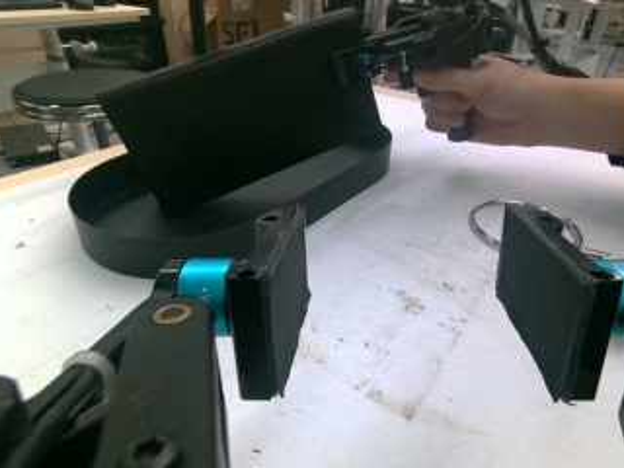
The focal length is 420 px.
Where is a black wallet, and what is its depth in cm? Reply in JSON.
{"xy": [233, 114], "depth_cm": 30.7}
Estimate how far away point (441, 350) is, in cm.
22.8
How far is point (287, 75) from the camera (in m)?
0.312
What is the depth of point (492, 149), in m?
0.492
